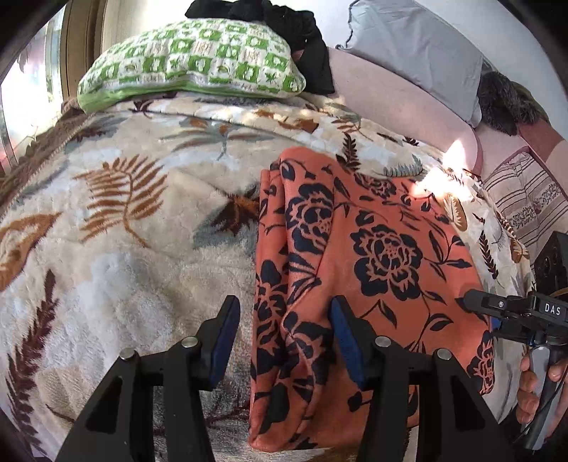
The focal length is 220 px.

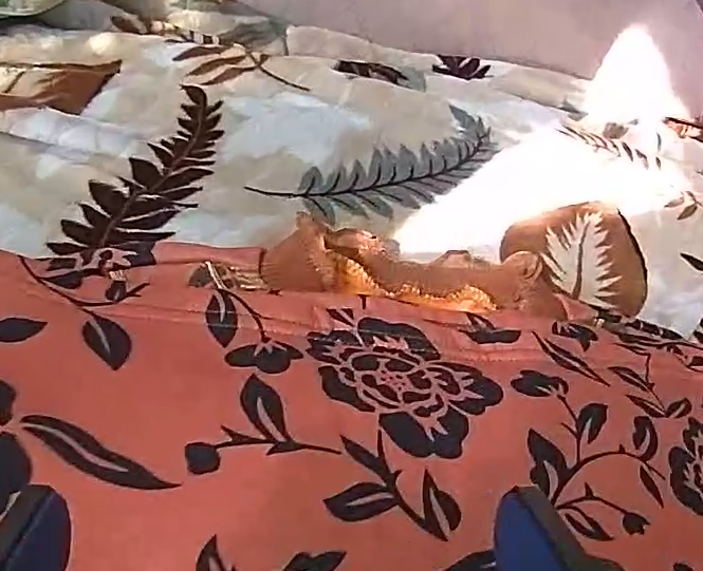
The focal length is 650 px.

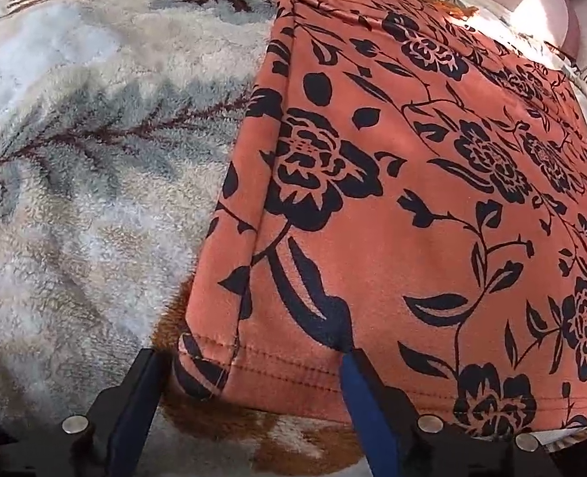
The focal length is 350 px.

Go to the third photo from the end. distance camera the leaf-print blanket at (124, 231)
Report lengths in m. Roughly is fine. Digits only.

0.15

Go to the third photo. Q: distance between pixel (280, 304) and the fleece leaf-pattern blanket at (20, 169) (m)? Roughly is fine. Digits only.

0.12

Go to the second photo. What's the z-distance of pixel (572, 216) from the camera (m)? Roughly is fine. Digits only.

0.47

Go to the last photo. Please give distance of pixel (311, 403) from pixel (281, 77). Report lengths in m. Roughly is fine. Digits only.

0.16

